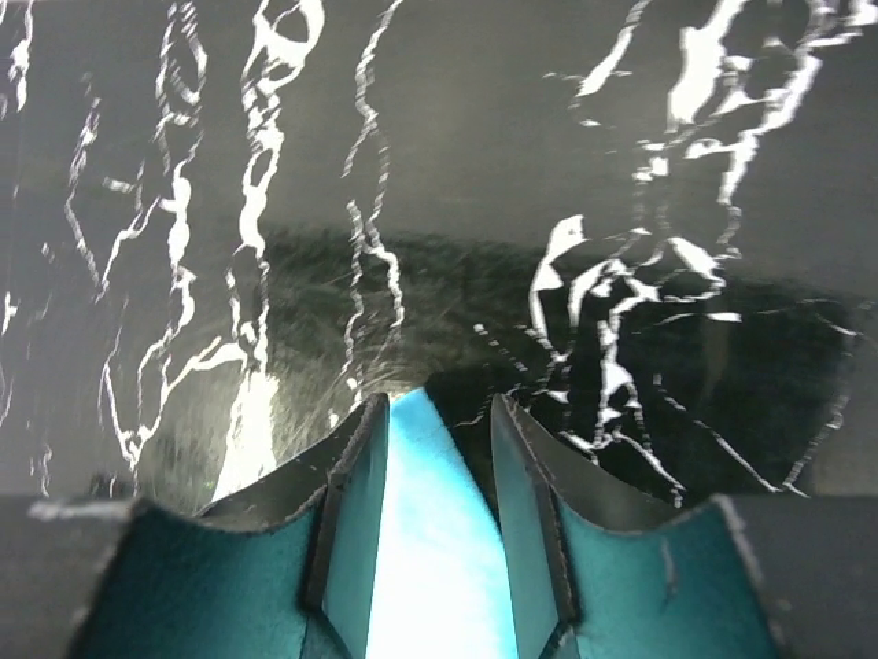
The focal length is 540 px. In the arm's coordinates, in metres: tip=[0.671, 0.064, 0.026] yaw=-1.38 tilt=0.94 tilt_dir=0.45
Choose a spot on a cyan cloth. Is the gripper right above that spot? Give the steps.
Cyan cloth: pixel (441, 600)
Spot straight below the gripper: (450, 402)
Error right in the image ≈ -0.005 m
Error up in the image ≈ -0.060 m
Image right, in the arm's axes = (cos(yaw), sin(yaw)) = (cos(-1.38), sin(-1.38)) = (0.190, -0.982)
Image up, in the arm's axes = (-sin(yaw), cos(yaw)) = (0.982, 0.190)
Move = error right × image right + error up × image up = -0.005 × (0.190, -0.982) + (-0.060) × (0.982, 0.190) = (-0.060, -0.006) m
Target = tip + move = (0.671, 0.064) + (-0.060, -0.006) = (0.611, 0.058) m
Distance to move = √((-0.060)² + (-0.006)²) = 0.060 m
Lined up (within 0.02 m)? 0.060 ≥ 0.02, so no
